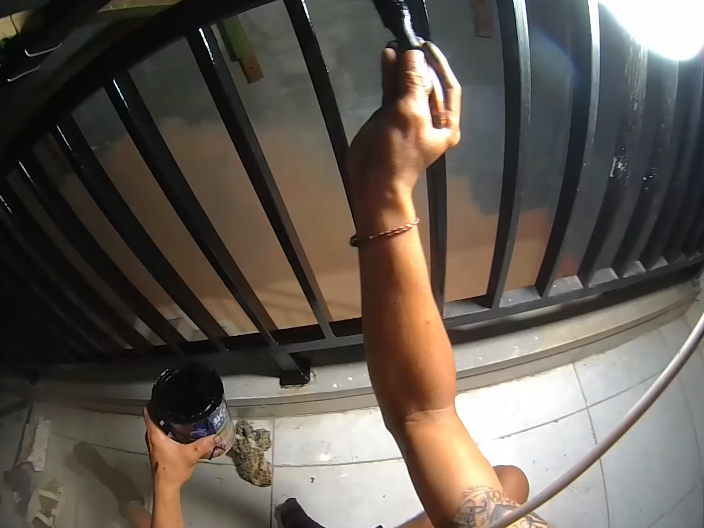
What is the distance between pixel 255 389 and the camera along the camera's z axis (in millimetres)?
656

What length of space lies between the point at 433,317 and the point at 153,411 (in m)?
0.364

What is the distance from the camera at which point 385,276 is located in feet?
0.829

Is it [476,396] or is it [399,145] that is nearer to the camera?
[399,145]

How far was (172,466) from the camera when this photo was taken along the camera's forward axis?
28.9 centimetres

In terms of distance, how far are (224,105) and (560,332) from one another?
742 mm

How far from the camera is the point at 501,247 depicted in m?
0.440

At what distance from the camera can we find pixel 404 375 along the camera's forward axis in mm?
267

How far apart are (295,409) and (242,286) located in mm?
423

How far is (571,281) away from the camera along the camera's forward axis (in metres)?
0.518

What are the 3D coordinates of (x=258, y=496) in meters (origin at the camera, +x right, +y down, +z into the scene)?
(-0.214, 0.556, 0.585)

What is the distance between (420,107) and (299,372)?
1.877 ft

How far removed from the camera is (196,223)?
1.206 feet

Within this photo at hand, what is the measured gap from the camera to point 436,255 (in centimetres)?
42.8

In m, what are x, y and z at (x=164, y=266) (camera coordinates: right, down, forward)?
(-0.284, -0.001, 0.422)

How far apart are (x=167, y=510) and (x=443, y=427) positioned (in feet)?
1.166

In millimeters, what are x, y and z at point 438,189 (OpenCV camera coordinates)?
(101, -86, 350)

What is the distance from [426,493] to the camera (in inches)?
8.41

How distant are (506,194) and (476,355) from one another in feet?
1.206
